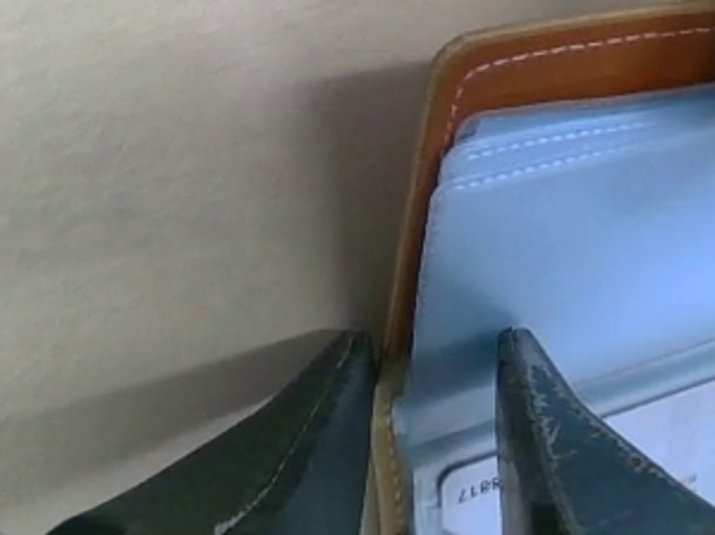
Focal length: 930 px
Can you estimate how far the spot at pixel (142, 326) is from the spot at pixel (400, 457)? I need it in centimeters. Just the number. 5
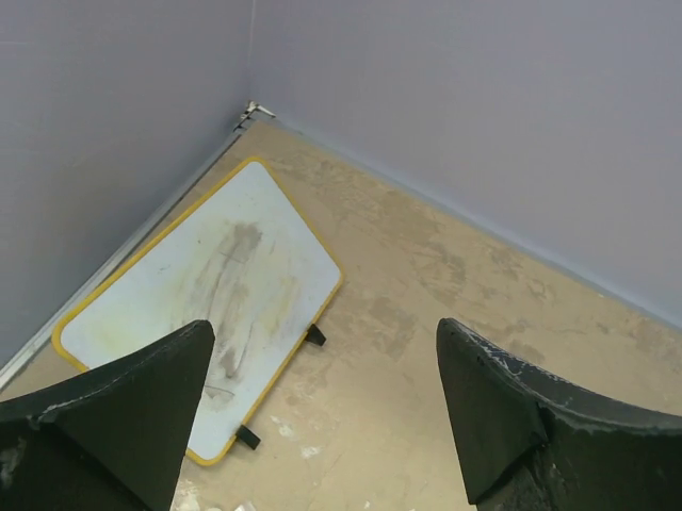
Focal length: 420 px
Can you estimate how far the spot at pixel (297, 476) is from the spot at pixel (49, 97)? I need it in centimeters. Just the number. 46
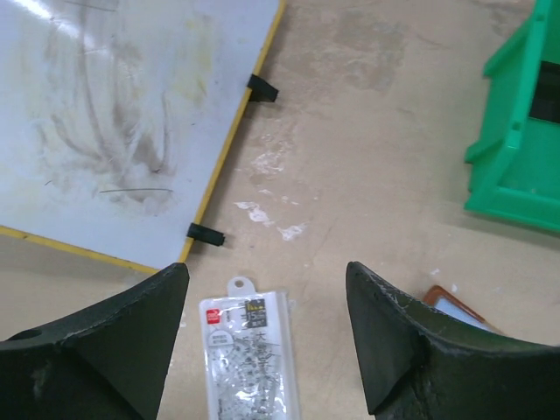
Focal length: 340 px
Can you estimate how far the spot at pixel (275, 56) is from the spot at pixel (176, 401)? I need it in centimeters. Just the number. 35
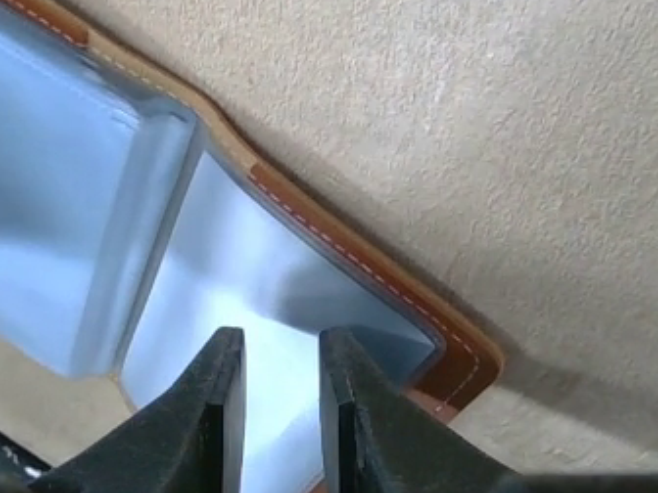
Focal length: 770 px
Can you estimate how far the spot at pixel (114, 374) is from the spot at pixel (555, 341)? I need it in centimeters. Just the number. 13
